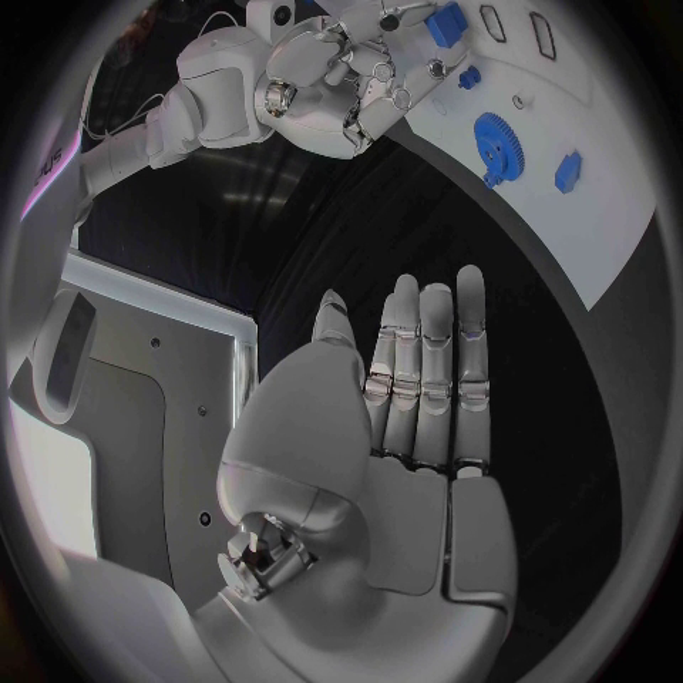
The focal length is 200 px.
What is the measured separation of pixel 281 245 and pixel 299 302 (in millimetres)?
427

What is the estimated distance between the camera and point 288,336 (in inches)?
44.77

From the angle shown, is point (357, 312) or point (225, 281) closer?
point (357, 312)

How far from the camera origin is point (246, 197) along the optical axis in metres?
0.91

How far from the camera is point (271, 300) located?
145.7 centimetres

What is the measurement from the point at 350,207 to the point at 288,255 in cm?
65.7

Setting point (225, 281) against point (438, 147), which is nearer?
point (438, 147)

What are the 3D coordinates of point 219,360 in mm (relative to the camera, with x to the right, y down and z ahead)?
(-993, 131, 1334)

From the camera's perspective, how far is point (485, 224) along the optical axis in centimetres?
27.8

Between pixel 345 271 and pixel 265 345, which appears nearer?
pixel 345 271

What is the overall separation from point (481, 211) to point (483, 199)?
0.160 feet

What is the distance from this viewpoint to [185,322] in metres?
1.24

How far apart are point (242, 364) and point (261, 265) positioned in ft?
2.17

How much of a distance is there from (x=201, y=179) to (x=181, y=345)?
970 mm

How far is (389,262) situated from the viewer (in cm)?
61.0

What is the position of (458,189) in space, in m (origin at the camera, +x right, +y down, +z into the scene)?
(0.249, -0.262, 0.328)

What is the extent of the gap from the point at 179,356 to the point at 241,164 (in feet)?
3.77

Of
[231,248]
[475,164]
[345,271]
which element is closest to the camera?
[475,164]

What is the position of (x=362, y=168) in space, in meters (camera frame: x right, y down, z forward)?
(0.082, -0.657, 0.782)

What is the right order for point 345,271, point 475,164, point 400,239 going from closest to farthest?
point 475,164 < point 400,239 < point 345,271

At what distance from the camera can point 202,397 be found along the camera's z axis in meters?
1.14

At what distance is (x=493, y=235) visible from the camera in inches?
10.50

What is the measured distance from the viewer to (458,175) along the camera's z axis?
271mm
